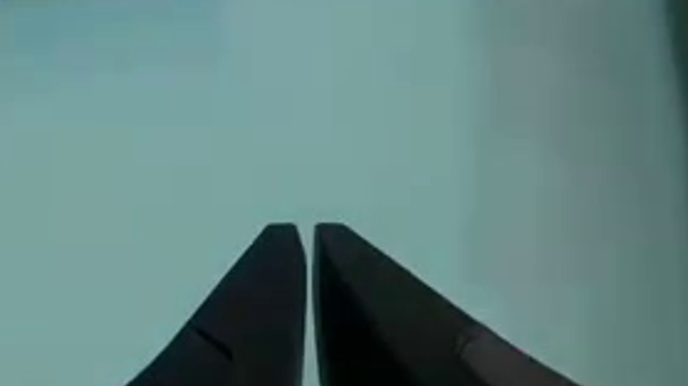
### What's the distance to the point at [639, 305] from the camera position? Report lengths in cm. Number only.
36.4

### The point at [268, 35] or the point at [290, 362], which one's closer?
point at [290, 362]

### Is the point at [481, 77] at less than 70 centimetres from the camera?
Yes

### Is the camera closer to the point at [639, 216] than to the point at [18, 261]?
No

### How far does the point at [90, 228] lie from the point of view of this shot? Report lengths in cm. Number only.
29.7

